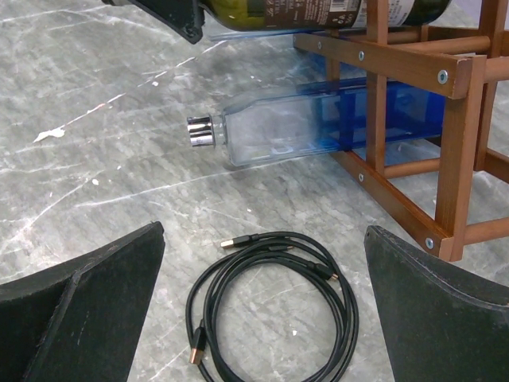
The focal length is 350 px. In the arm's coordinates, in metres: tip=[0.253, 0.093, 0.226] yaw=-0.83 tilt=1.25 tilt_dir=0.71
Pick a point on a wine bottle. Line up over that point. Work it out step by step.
Wine bottle: pixel (245, 15)
Going straight down, the gripper lands at: (252, 286)
Offset right in the picture ≈ -0.014 m
Offset up in the picture ≈ 0.195 m
Picture right, in the arm's axes = (cos(yaw), sin(yaw)) = (cos(-0.83), sin(-0.83)) = (0.675, -0.738)
Picture up, in the arm's axes = (-sin(yaw), cos(yaw)) = (0.738, 0.675)
Move = offset right × picture right + offset up × picture up = -0.014 × (0.675, -0.738) + 0.195 × (0.738, 0.675) = (0.134, 0.142) m
New position = tip + move = (0.253, 0.093) + (0.134, 0.142) = (0.387, 0.235) m
Length of the move = √(0.134² + 0.142²) = 0.195 m
Lined up to begin with (within 0.02 m)? 0.195 ≥ 0.02, so no
